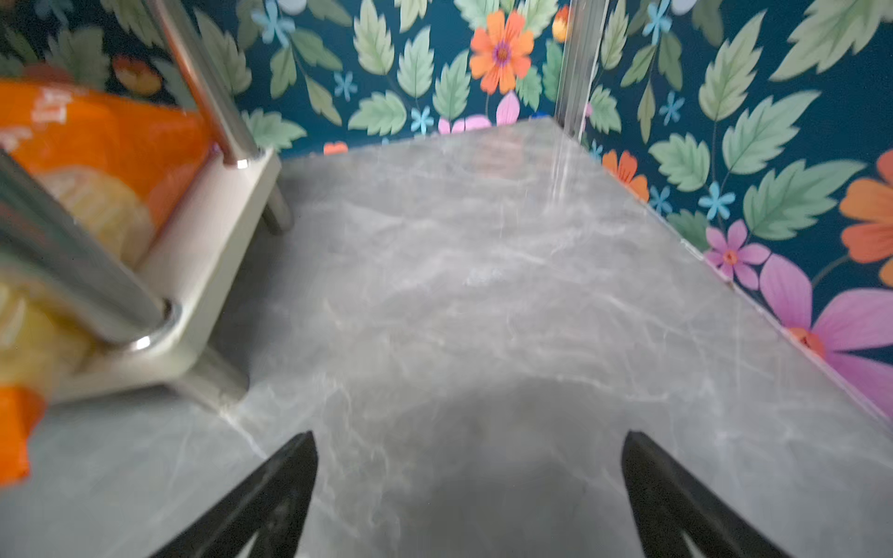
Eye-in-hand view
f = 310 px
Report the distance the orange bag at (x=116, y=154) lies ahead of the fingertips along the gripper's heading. 12.2 centimetres
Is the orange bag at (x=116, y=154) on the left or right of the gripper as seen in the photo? left
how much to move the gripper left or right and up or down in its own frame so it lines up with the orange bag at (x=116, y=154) 19.3 centimetres to the left and 6.3 centimetres up
